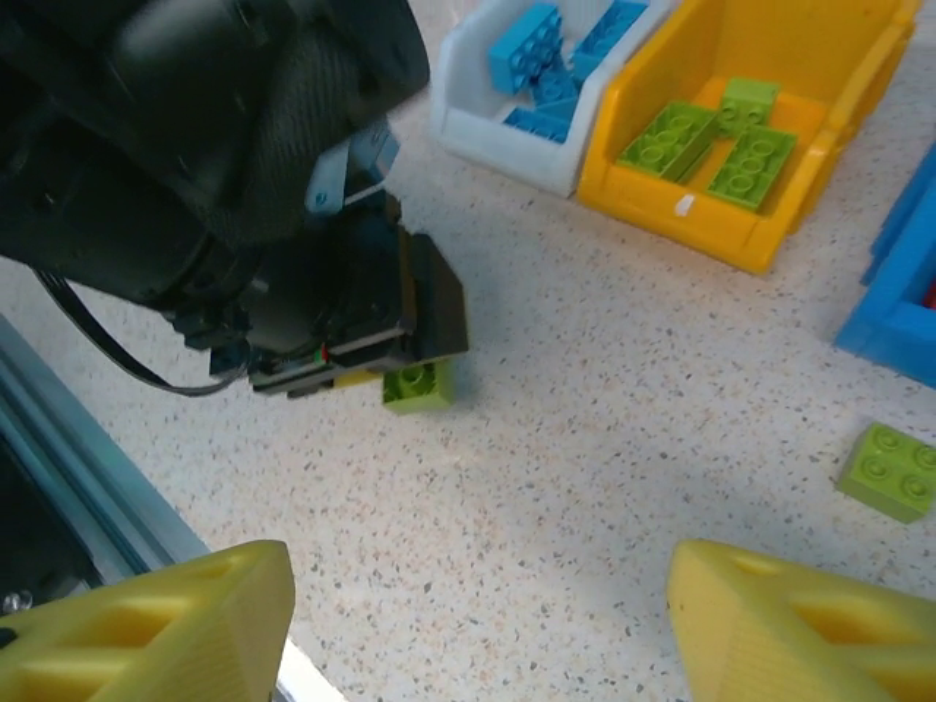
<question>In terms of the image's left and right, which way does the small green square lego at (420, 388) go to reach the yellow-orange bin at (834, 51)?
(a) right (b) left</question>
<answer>a</answer>
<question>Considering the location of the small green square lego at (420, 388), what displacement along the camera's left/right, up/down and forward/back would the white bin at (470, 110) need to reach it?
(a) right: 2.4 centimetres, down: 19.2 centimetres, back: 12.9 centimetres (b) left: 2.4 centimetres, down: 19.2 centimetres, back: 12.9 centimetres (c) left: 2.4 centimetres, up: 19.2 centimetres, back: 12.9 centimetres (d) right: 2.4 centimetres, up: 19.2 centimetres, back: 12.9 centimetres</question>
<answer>b</answer>
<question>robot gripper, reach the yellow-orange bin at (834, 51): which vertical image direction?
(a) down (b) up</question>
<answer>b</answer>
